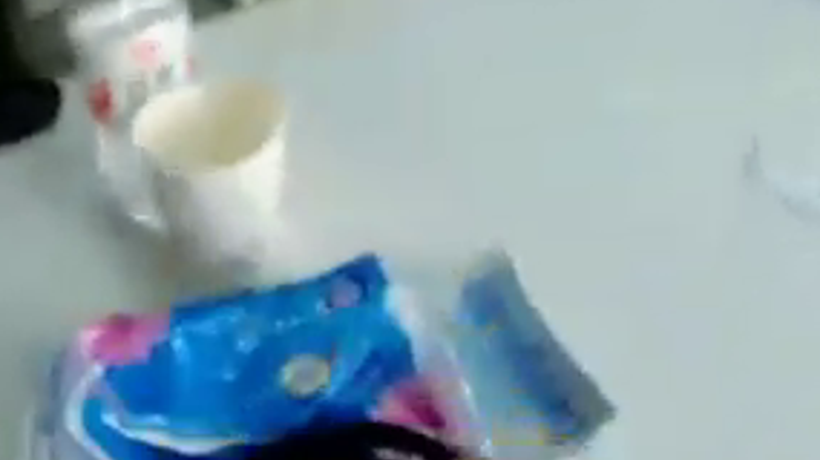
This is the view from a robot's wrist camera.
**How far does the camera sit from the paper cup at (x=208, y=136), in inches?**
Looks like 10.6 inches.

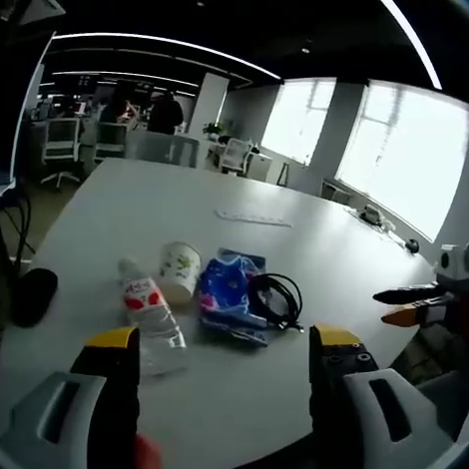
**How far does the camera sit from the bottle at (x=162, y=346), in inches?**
Looks like 8.9 inches.

